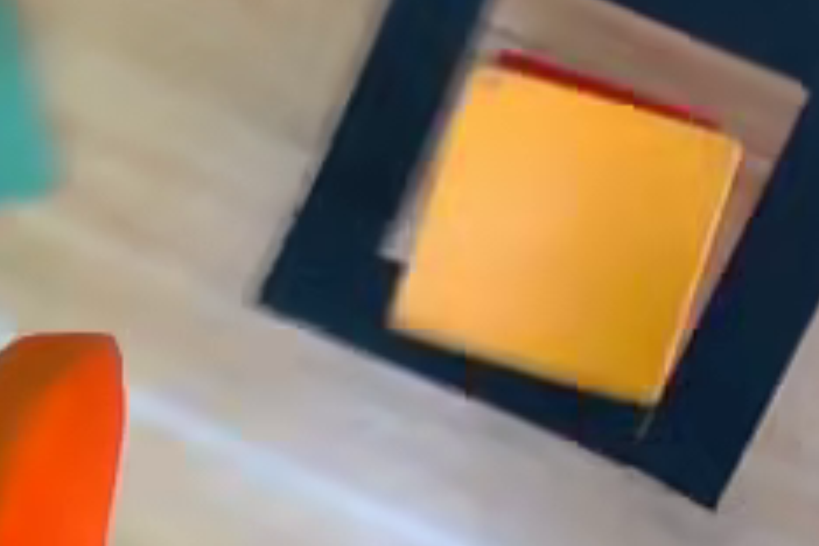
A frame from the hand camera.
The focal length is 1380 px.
Before I do anything, I need to know how wide the yellow cube is.
Answer:
40 mm
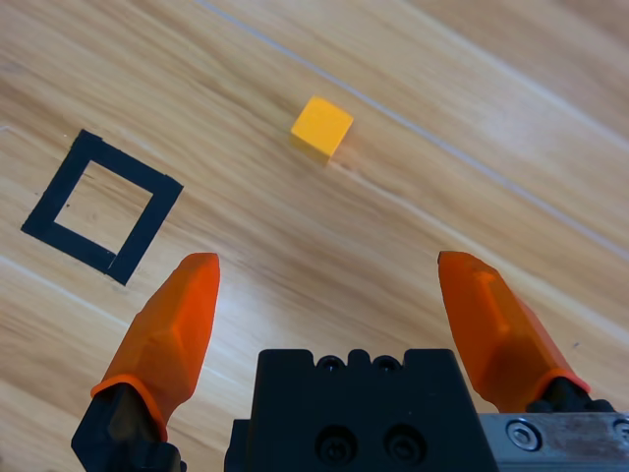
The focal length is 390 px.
Before I do anything, I need to know how wide the black tape square is.
Answer:
101 mm
